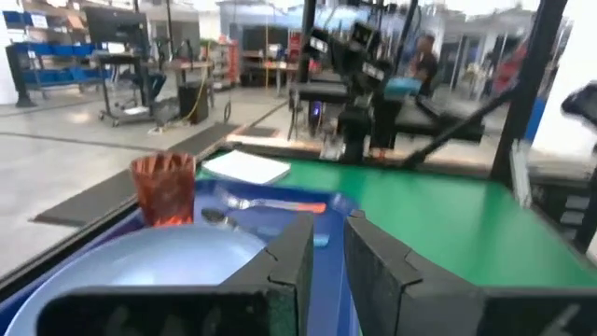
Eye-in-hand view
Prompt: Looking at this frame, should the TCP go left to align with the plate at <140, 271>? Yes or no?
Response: yes

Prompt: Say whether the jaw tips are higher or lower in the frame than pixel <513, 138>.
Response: lower

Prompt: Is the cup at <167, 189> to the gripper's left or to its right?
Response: left

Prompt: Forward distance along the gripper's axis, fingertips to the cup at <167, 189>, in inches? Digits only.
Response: 12.1

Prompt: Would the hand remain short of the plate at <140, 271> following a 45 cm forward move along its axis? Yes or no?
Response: no

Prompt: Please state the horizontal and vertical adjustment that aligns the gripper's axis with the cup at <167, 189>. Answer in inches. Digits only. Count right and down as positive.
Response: -8.1, 4.8

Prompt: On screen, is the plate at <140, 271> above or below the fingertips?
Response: below

